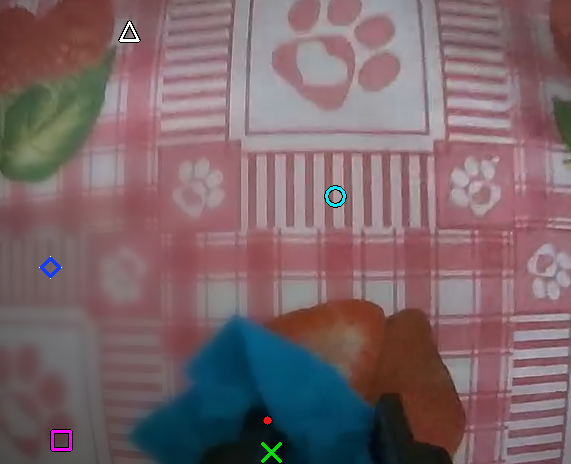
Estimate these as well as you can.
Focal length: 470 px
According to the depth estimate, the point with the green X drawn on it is 10 centimetres from the camera.
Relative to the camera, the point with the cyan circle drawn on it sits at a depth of 15 centimetres.
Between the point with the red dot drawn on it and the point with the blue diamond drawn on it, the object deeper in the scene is the point with the blue diamond drawn on it.
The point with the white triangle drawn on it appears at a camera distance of 16 centimetres.
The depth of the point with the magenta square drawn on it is 15 centimetres.
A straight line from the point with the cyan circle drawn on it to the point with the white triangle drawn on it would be 10 centimetres long.
